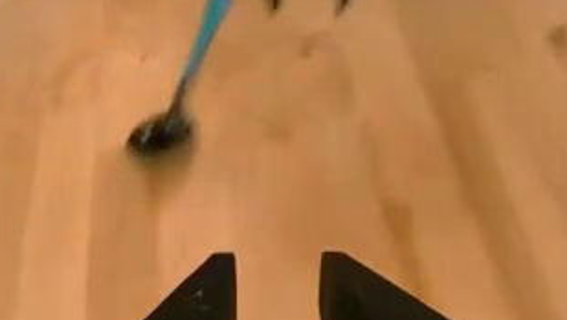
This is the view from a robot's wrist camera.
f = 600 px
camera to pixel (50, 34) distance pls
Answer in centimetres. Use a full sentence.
In this image, the depth of pixel (50, 34) is roughly 52 cm.
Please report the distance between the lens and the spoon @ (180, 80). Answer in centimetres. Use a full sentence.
The spoon @ (180, 80) sits 45 cm from the camera.
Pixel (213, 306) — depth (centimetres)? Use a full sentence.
Pixel (213, 306) lies at roughly 8 cm from the camera.
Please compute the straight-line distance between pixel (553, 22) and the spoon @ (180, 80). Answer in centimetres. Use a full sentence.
The distance of pixel (553, 22) from the spoon @ (180, 80) is about 27 cm.
